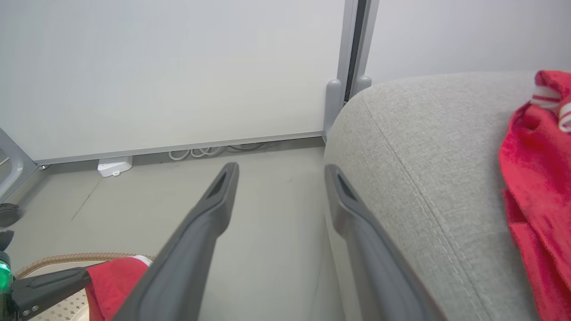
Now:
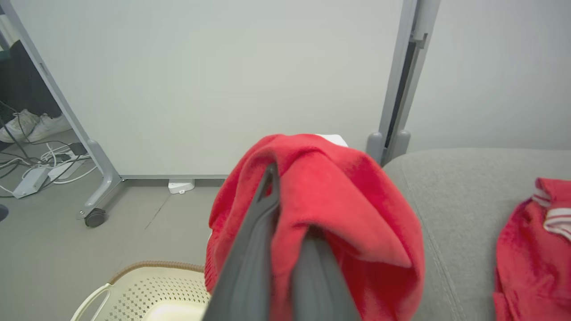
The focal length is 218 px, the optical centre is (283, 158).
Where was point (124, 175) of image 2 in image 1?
[39, 160]
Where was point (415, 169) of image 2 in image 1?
[380, 97]
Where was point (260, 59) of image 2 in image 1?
out of view
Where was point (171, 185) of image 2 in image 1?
[101, 167]
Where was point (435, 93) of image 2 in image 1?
[395, 28]
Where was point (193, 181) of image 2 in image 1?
[130, 159]
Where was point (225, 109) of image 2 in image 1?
[148, 58]
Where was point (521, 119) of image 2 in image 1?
[482, 56]
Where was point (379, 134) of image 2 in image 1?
[338, 82]
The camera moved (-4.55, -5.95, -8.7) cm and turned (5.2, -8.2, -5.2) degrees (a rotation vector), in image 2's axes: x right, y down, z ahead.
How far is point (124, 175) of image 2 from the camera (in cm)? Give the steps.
In image 1: (39, 160)
Lens distortion: too large to triangulate
Depth by eye ≈ 82.4 cm
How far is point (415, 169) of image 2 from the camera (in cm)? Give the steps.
In image 1: (380, 97)
Lens distortion: small
Corrected for the turn = (380, 97) rotated by (-5.2, 8.2, 5.2) degrees = (422, 125)
Shift in y = 125 - 169 = -44 px
Pixels from centre = 125 - 158 = -33 px
Depth = (focal length · move down - pixels from centre · move ahead) / shift = (218 · (-5.95) - (-33) · (-8.7)) / (-44) = (-1297.1 - 287.1) / (-44) = -1584.2 / (-44) = 36.0 cm
